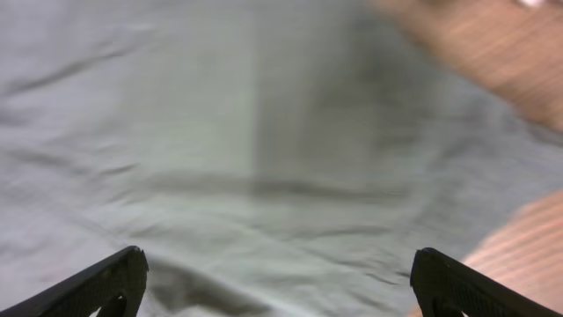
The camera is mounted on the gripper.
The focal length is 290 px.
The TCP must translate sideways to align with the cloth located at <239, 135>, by 31 millimetres left.
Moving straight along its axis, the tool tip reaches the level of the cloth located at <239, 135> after 135 millimetres.
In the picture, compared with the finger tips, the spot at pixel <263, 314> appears lower.
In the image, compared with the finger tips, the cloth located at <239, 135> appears higher.
